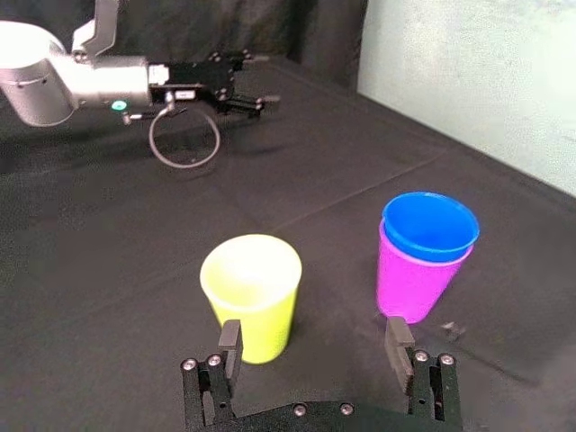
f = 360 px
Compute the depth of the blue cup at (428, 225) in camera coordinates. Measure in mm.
roughly 281 mm

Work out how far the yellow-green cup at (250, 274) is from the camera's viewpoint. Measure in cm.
roughly 26.1 cm

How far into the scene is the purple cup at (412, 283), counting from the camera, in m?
roughly 0.248 m

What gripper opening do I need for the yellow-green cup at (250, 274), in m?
roughly 0.059 m

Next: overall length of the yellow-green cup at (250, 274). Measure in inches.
roughly 3.4 in

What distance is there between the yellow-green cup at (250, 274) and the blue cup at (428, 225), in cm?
roughly 14.5 cm

